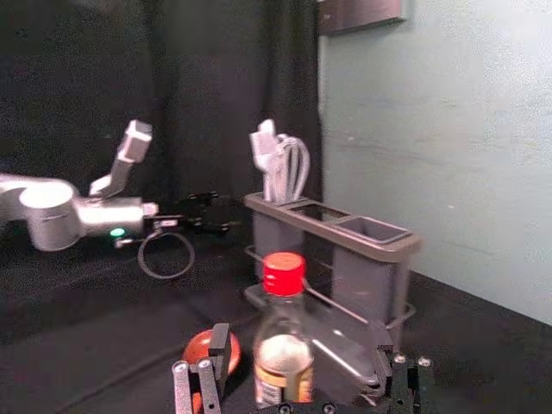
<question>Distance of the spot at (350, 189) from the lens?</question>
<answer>1.061 m</answer>
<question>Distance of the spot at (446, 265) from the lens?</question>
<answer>0.865 m</answer>
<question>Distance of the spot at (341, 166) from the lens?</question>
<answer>1.075 m</answer>
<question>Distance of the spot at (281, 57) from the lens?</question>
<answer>1.009 m</answer>
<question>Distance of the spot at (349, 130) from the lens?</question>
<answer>1.021 m</answer>
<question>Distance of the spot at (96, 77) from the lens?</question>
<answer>0.791 m</answer>
